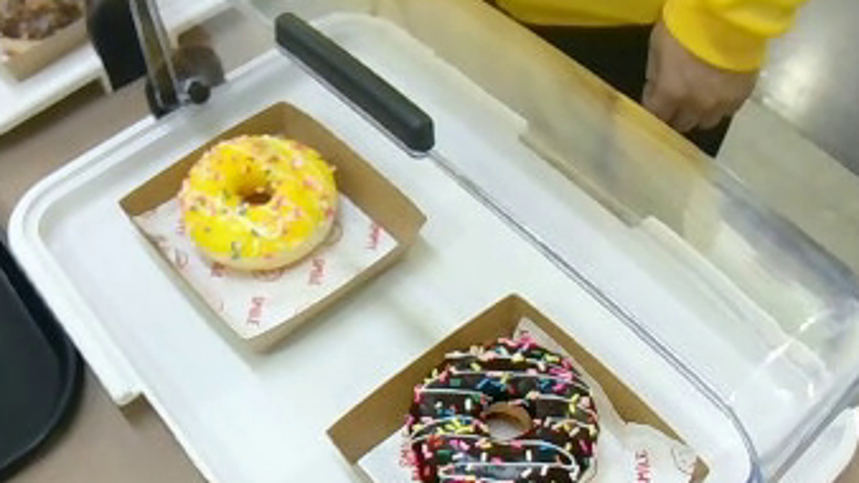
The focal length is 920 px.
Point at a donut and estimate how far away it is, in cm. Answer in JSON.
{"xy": [522, 382], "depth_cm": 43.4}
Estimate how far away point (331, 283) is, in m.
0.527
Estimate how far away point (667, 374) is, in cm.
46.2
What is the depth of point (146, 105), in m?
0.650
